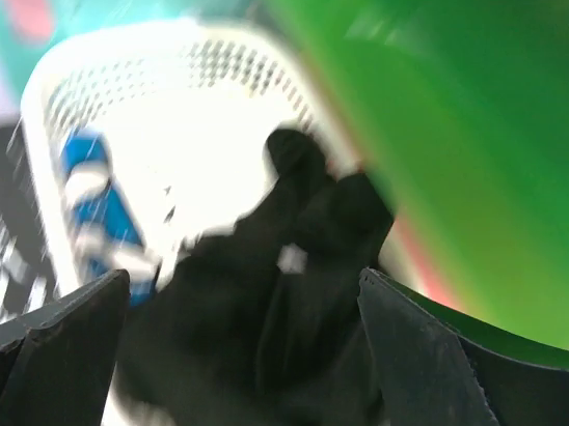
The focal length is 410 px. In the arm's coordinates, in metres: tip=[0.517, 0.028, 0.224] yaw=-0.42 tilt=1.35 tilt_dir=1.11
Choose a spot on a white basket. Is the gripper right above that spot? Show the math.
White basket: at (93, 72)
Spot straight below the gripper: (218, 329)
Gap right in the image ≈ -0.109 m
Gap up in the image ≈ 0.232 m
Image right, in the arm's axes = (cos(yaw), sin(yaw)) = (cos(-0.42), sin(-0.42)) = (0.913, -0.408)
Image up, in the arm's axes = (-sin(yaw), cos(yaw)) = (0.408, 0.913)
Move = gap right * image right + gap up * image up = -0.109 * (0.913, -0.408) + 0.232 * (0.408, 0.913) = (-0.005, 0.256) m
Target = tip + move = (0.517, 0.028) + (-0.005, 0.256) = (0.512, 0.284) m
Distance to move = sqrt((-0.005)^2 + 0.256^2) = 0.256 m
Lined up (within 0.02 m)? 0.256 >= 0.02, so no
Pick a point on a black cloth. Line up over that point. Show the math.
Black cloth: at (248, 346)
Spot straight below the gripper: (218, 329)
Gap right in the image ≈ 0.018 m
Gap up in the image ≈ -0.007 m
Image right, in the arm's axes = (cos(yaw), sin(yaw)) = (cos(-0.42), sin(-0.42)) = (0.913, -0.408)
Image up, in the arm's axes = (-sin(yaw), cos(yaw)) = (0.408, 0.913)
Move = gap right * image right + gap up * image up = 0.018 * (0.913, -0.408) + (-0.007) * (0.408, 0.913) = (0.014, -0.014) m
Target = tip + move = (0.517, 0.028) + (0.014, -0.014) = (0.531, 0.014) m
Distance to move = sqrt(0.014^2 + (-0.014)^2) = 0.01980 m
Lined up already (within 0.02 m)? 0.01980 < 0.02, so yes
